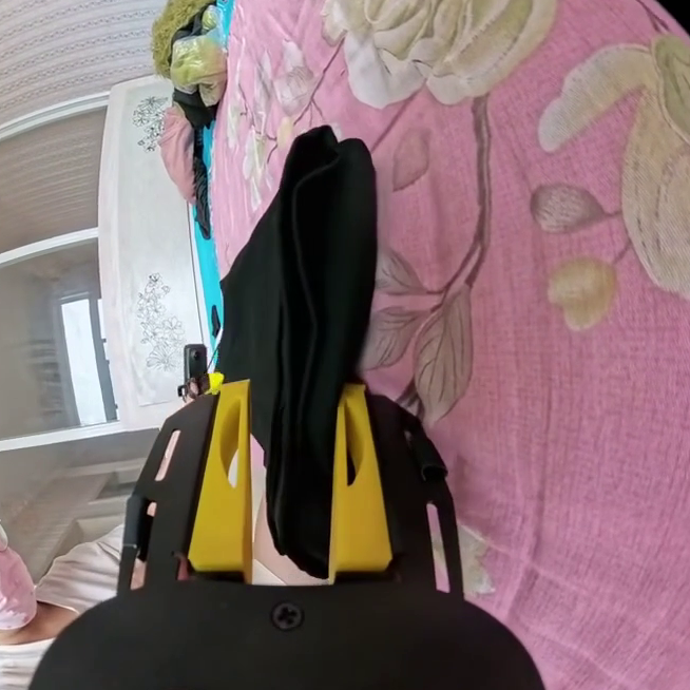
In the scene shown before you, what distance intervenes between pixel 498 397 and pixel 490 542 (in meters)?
0.05

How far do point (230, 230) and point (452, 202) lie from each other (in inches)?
18.38

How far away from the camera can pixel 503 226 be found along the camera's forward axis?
77mm

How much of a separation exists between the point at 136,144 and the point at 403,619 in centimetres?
179.9

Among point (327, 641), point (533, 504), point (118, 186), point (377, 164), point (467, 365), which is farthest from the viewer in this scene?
point (118, 186)

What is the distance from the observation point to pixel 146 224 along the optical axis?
3.587 feet

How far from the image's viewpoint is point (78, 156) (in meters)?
0.98

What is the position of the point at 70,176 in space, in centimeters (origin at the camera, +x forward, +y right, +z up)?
(97.7, -135.3, 96.2)

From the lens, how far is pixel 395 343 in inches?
5.15

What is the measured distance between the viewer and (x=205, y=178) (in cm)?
93.1

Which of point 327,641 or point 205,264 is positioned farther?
point 205,264

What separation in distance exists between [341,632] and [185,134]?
1251 millimetres

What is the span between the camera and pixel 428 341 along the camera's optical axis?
0.11m

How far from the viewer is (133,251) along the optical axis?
107.3 centimetres

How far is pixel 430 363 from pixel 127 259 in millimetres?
1426

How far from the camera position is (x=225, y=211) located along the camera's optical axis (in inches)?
19.72

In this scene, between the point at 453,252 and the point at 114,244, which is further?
the point at 114,244

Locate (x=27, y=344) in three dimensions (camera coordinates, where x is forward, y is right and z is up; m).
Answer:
(0.980, -1.655, 0.074)

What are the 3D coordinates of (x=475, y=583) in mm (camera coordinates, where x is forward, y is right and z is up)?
(88, 57, -90)

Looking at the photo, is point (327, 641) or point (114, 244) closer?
point (327, 641)

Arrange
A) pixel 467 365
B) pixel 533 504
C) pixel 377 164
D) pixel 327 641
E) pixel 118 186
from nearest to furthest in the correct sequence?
pixel 327 641 < pixel 533 504 < pixel 467 365 < pixel 377 164 < pixel 118 186

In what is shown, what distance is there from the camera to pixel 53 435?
917 mm

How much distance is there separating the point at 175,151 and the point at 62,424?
137.7cm
